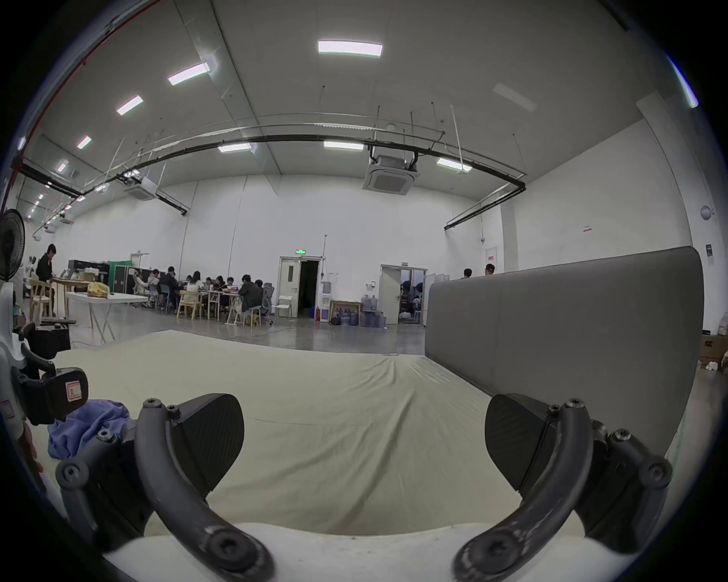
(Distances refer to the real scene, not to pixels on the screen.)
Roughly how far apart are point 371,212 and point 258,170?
4632mm

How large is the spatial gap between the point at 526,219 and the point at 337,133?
7028 millimetres

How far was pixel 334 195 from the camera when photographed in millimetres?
7303

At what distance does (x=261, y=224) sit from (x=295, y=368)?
7386 millimetres

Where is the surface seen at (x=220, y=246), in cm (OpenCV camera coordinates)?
(-532.5, -167.3, 672.6)

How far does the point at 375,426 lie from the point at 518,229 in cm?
894.1

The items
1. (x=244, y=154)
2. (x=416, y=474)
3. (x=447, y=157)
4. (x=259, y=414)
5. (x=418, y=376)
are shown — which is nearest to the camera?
(x=416, y=474)

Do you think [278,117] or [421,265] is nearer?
[278,117]

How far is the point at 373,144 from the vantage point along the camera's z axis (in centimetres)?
338.3

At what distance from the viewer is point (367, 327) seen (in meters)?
6.61

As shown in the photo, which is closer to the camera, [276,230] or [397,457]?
[397,457]

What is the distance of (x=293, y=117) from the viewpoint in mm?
4117

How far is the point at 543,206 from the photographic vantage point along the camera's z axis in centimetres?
523.4

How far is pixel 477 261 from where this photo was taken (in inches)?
313.28

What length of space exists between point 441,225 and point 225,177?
892.3cm

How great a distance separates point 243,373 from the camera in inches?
32.64

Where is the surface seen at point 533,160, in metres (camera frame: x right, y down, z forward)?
(5.224, -4.019, 4.438)

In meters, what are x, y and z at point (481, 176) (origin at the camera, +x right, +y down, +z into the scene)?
(4.094, -4.024, 6.104)

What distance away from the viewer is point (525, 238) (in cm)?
631.1

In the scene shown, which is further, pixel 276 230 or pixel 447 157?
pixel 276 230

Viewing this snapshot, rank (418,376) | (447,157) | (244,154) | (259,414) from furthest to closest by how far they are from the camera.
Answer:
(244,154) > (447,157) > (418,376) > (259,414)

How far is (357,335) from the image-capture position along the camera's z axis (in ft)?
16.96

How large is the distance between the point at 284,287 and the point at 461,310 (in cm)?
689.4
